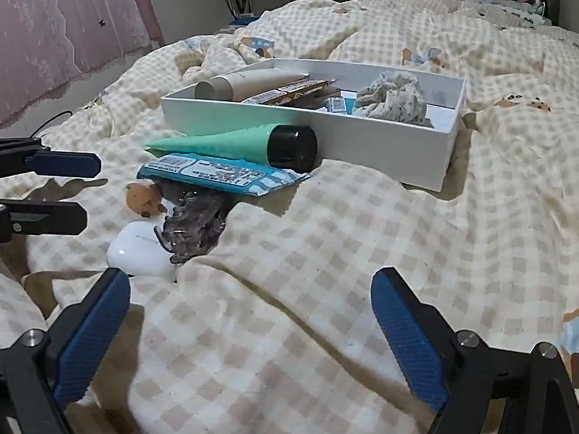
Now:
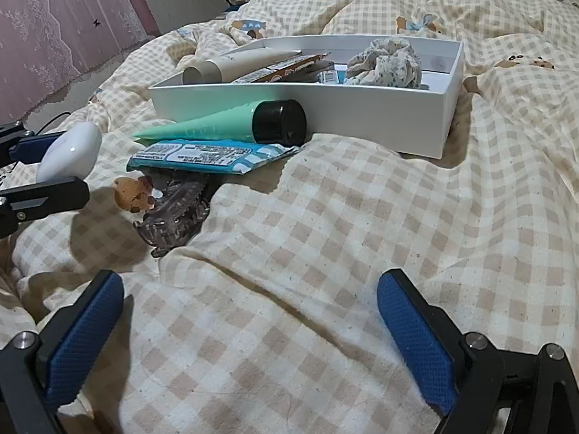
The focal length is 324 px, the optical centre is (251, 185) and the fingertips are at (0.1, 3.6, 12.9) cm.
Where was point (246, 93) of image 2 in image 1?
[261, 114]
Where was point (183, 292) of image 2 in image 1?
[207, 301]
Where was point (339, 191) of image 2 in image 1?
[350, 213]
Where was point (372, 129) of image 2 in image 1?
[379, 159]
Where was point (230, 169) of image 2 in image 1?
[246, 190]
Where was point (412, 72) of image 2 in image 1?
[418, 107]
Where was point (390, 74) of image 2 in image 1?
[398, 108]
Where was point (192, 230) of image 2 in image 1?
[210, 241]
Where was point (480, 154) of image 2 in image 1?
[476, 189]
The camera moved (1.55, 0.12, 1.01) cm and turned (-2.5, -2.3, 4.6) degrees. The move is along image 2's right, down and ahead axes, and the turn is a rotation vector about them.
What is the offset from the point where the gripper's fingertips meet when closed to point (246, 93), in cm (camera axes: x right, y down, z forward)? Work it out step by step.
In image 1: (261, 114)
Lens distortion: small
Corrected for the turn = (261, 114) rotated by (2.5, 2.3, -4.6) degrees = (268, 98)
Shift in x = 268 - 246 = 22 px
Pixels from centre = 268 - 251 = 17 px
Depth = (focal length * move right - pixels from centre * move ahead) / shift = (324 * 1.55 - 17 * 1.01) / 22 = (502.2 - 17.17) / 22 = 485.03 / 22 = 22.0 cm
Right of the camera: about -0.3 cm
Down from the camera: about -6.4 cm
Offset = (right, down, depth) - fingertips = (-0.3, -6.4, 22.0) - (0.1, 3.6, 12.9) = (-0.4, -10.0, 9.1) cm
Between the fingers? no
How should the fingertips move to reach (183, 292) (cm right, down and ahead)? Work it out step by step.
In image 1: (207, 301)
Lens distortion: small
Corrected for the turn = (207, 301) rotated by (2.5, 2.3, -4.6) degrees = (229, 287)
Shift in x = 229 - 183 = 46 px
Pixels from centre = 229 - 251 = -22 px
Depth = (focal length * move right - pixels from centre * move ahead) / shift = (324 * 1.55 - (-22) * 1.01) / 46 = (502.2 - (-22.22)) / 46 = 524.42 / 46 = 11.4 cm
Right of the camera: about -2.5 cm
Down from the camera: about 4.0 cm
Offset = (right, down, depth) - fingertips = (-2.5, 4.0, 11.4) - (0.1, 3.6, 12.9) = (-2.6, 0.4, -1.5) cm
Between the fingers? maybe
